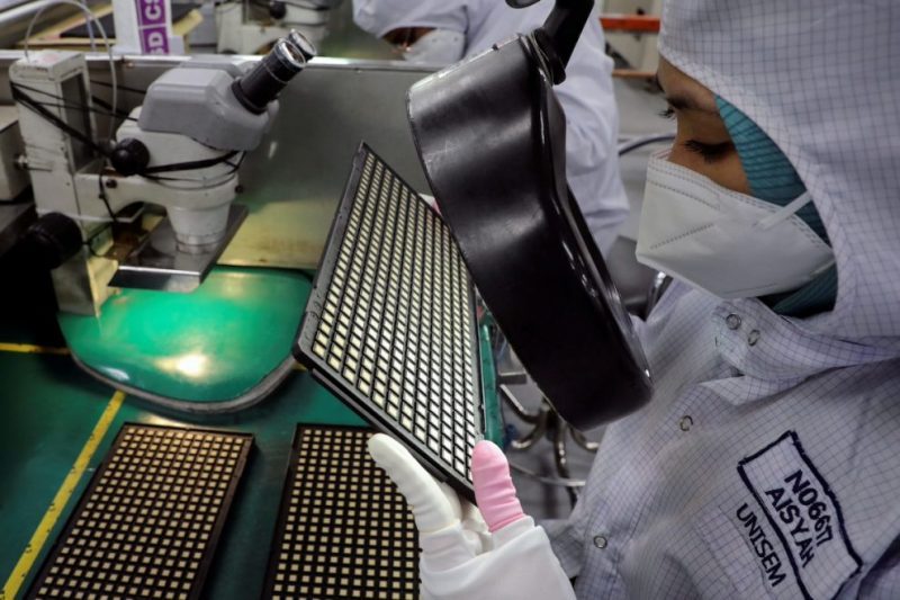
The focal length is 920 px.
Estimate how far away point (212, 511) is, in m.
0.779
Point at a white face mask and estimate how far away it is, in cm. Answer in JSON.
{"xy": [725, 236], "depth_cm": 63.8}
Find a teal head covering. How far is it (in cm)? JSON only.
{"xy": [779, 193], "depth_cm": 59.9}
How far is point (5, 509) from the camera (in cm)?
79.2
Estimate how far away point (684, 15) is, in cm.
58.6
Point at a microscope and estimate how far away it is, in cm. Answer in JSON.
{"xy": [142, 169], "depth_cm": 84.7}
